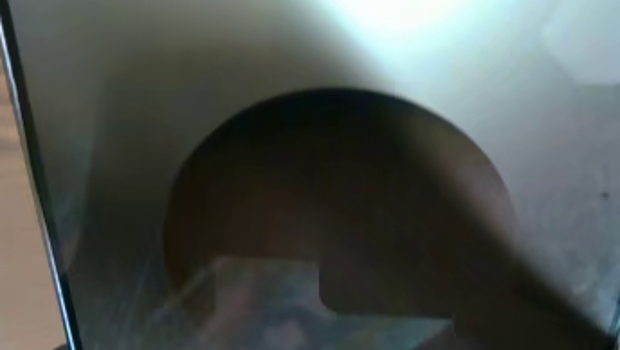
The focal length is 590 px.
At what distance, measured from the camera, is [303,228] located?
0.250 ft

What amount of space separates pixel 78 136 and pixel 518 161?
0.054 metres

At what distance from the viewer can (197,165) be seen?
0.241 ft

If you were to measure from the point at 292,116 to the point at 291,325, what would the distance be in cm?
3.0

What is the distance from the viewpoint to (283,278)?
3.12 inches

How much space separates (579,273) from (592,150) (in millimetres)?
17

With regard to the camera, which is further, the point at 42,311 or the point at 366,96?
the point at 42,311

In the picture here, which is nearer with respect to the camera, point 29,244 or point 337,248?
point 337,248

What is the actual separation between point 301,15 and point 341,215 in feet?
0.083

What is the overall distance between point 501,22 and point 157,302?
0.057 meters

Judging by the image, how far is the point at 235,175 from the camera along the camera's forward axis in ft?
0.242

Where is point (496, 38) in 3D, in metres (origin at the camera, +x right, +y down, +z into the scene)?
(0.021, -0.015, 0.065)

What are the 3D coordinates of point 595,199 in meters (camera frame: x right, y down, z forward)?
(0.036, 0.003, 0.071)

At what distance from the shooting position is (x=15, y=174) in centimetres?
26.8

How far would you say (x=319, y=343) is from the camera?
0.083 m

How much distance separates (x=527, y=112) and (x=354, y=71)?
0.069 feet

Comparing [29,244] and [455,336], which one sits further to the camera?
[29,244]

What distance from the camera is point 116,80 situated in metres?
0.070

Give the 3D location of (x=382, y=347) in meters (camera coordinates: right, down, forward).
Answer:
(0.010, 0.024, 0.082)

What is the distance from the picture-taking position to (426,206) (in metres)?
0.074

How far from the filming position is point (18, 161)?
270 millimetres
